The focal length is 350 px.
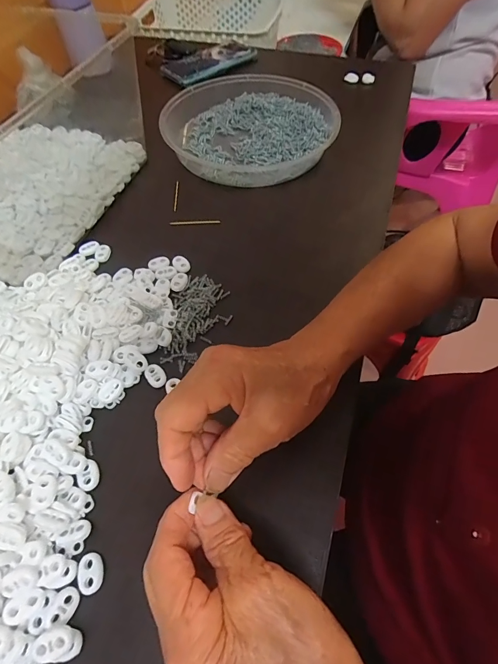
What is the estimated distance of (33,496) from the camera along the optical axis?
0.789 ft

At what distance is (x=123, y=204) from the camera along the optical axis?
441mm

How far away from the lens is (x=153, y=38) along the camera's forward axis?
0.711 meters

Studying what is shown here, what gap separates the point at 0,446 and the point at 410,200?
1600 millimetres

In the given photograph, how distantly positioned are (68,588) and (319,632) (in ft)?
0.539

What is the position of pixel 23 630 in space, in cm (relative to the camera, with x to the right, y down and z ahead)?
(-13.5, 17.9, 21.1)

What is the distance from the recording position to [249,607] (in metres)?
0.154

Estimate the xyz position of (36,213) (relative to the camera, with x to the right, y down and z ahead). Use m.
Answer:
(-0.245, -0.137, 0.407)

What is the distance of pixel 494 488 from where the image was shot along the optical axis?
22.3 centimetres

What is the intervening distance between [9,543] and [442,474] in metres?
0.307

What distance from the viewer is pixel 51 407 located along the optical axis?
26.9 centimetres

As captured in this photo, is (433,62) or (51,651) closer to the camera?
(51,651)

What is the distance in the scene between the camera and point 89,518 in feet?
0.816

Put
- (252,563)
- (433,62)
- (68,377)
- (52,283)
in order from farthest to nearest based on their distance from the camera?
(433,62) > (52,283) > (68,377) > (252,563)

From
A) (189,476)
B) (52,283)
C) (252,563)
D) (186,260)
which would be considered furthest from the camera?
(186,260)

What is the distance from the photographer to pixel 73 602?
0.220 m

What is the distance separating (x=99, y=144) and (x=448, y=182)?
958 mm

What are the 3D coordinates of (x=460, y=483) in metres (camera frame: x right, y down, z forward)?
(0.151, 0.108, 0.251)

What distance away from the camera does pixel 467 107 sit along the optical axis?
758mm

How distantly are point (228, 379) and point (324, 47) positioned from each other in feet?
3.539

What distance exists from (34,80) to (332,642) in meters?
0.703

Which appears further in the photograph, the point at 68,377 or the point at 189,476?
the point at 68,377

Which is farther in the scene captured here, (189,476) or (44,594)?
(44,594)
